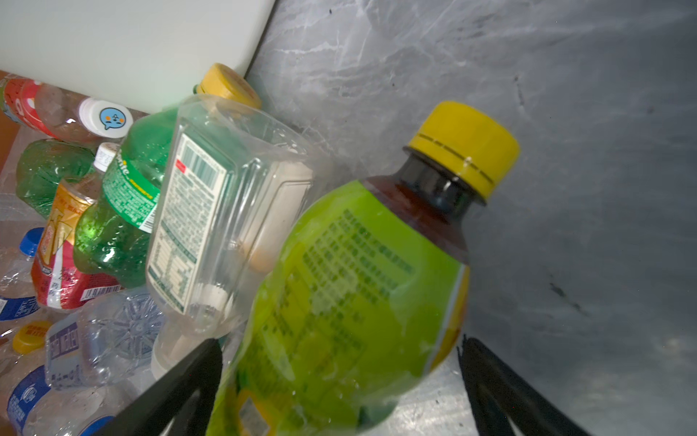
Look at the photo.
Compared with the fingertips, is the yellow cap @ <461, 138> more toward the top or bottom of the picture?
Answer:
top
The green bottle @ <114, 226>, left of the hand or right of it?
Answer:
left
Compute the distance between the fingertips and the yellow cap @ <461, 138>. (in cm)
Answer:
8.2 centimeters
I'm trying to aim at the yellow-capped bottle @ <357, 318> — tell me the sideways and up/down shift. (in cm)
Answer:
right 0.5 centimeters / up 3.3 centimeters
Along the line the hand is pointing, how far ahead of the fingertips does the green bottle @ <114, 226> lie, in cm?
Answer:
6.7 centimeters
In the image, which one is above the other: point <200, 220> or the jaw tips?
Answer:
point <200, 220>
